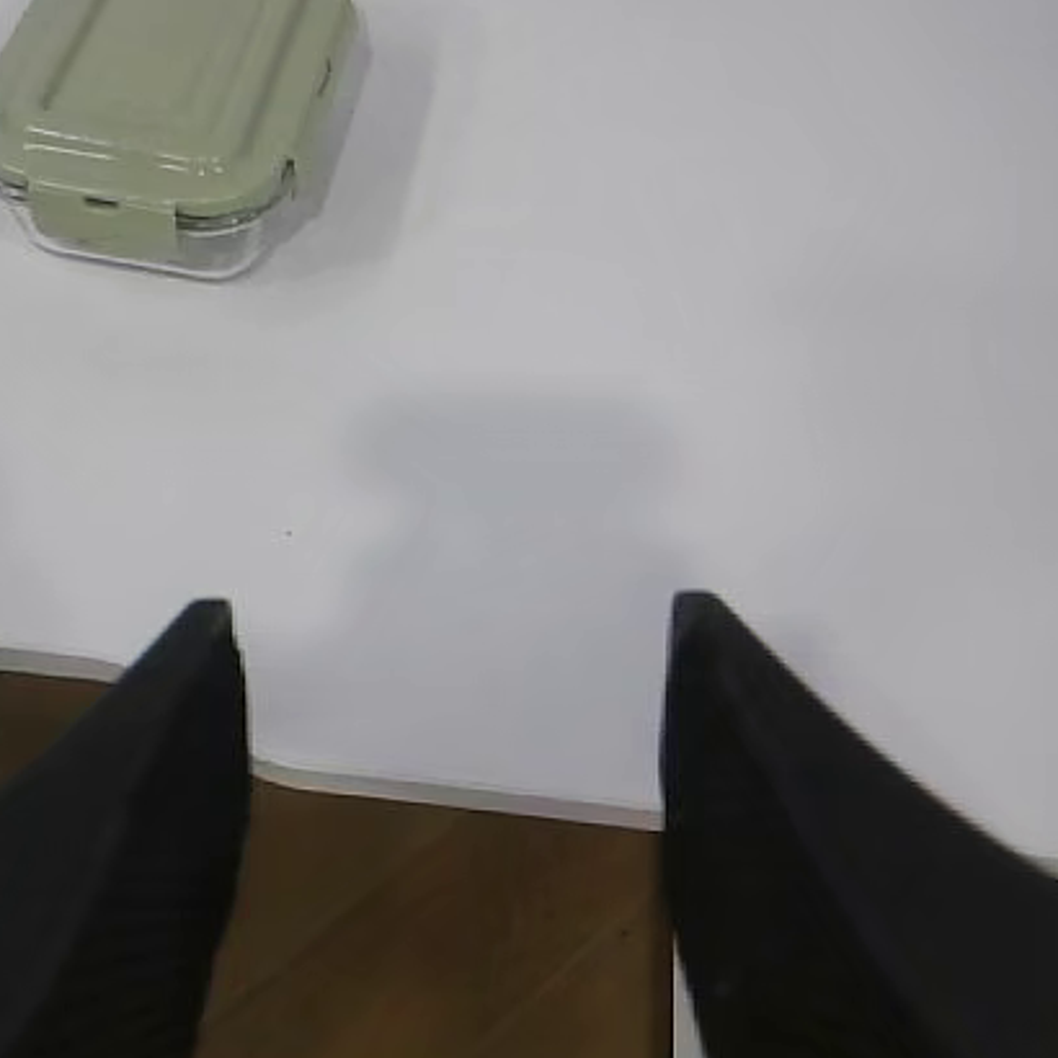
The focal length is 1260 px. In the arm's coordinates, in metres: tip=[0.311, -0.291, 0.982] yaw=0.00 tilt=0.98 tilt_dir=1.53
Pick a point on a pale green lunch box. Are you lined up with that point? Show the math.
Pale green lunch box: at (156, 104)
Going straight down, the gripper lands at: (390, 1010)
Gap right in the picture ~ -0.078 m
Gap up in the picture ~ 0.261 m
Picture right, in the arm's axes = (cos(yaw), sin(yaw)) = (cos(0.00), sin(0.00)) = (1.000, 0.000)
Picture up, in the arm's axes = (-sin(yaw), cos(yaw)) = (0.000, 1.000)
Move = gap right * picture right + gap up * picture up = -0.078 * (1.000, 0.000) + 0.261 * (0.000, 1.000) = (-0.078, 0.261) m
Goal = tip + move = (0.311, -0.291) + (-0.078, 0.261) = (0.233, -0.030) m
Distance to move = sqrt((-0.078)**2 + 0.261**2) = 0.272 m
Lined up (within 0.02 m)? 0.272 >= 0.02, so no
